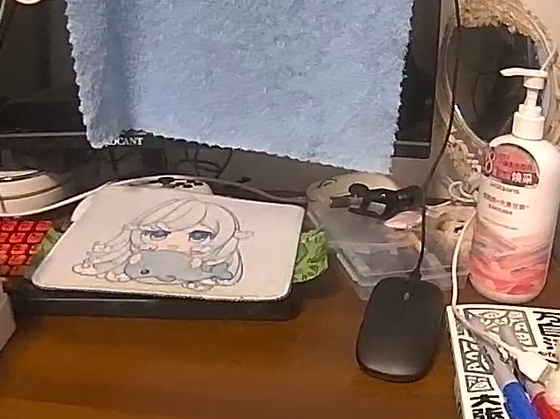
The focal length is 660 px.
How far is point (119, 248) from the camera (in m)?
0.56
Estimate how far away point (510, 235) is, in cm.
52.0
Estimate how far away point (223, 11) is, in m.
0.56
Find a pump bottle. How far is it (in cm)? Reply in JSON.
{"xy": [522, 179], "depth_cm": 49.5}
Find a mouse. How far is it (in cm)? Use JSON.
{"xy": [400, 331], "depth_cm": 47.6}
